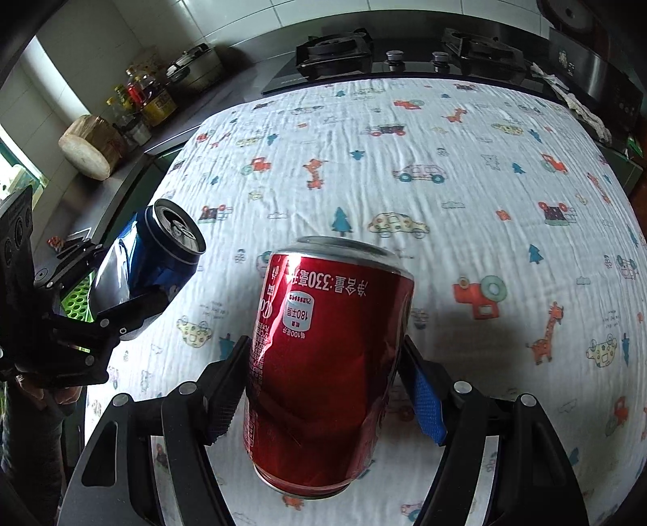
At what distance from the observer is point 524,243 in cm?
15.9

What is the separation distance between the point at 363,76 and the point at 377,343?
0.521 meters

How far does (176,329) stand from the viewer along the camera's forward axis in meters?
0.218

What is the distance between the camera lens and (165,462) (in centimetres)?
15.7

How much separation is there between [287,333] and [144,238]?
0.379ft

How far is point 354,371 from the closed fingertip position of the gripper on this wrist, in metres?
0.053

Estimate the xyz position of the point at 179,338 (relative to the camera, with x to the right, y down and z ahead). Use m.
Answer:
(-0.142, 0.063, 0.212)

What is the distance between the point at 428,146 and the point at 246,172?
0.223 metres

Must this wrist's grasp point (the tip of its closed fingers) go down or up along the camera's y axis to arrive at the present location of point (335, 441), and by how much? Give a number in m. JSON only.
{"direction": "down", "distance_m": 0.022}

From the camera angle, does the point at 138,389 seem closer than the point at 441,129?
Yes

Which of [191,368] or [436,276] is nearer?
[436,276]

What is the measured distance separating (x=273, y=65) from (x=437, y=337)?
0.894 m

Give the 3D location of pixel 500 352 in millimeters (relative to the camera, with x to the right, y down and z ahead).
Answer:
(125, 54, 135)

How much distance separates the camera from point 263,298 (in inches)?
3.76

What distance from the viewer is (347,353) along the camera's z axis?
0.078 meters

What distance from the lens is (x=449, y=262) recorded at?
0.173m

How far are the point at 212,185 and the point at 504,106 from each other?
45.9 centimetres

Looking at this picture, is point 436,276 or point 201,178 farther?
point 201,178

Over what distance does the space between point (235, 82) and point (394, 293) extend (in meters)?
0.887

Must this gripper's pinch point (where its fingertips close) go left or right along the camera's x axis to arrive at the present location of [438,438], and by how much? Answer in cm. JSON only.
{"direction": "right", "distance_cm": 3.6}

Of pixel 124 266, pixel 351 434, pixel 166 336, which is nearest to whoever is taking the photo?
pixel 351 434

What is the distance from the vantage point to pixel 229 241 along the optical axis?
24.5 centimetres

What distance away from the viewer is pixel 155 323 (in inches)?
9.06

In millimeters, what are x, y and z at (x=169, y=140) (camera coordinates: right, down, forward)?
(-439, -387, 538)

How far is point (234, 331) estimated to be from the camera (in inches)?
7.84

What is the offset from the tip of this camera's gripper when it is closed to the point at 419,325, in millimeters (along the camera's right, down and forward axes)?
(66, -1, 33)

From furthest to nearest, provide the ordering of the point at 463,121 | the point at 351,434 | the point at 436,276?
the point at 463,121 > the point at 436,276 > the point at 351,434
